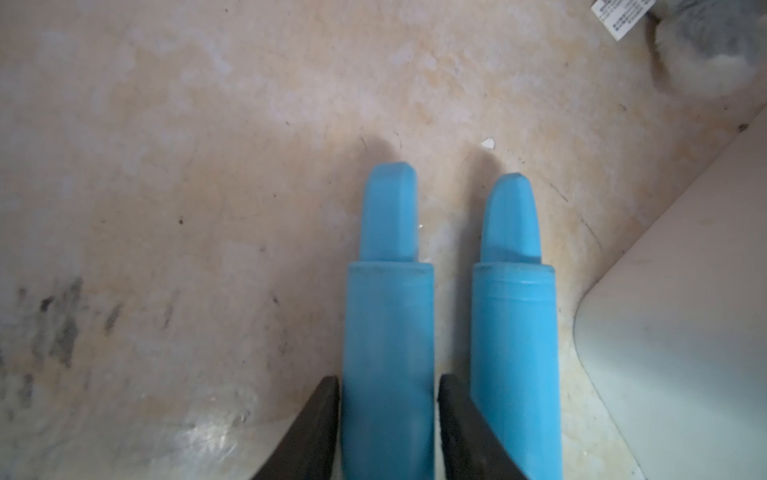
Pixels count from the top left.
Input: On which side, left or right, of the fingers is the grey plush toy at (701, 25)?
Output: right
Input: how far do the fingers have to go forward to get to the grey plush toy at (701, 25)
In mm, please.
Output: 113 mm
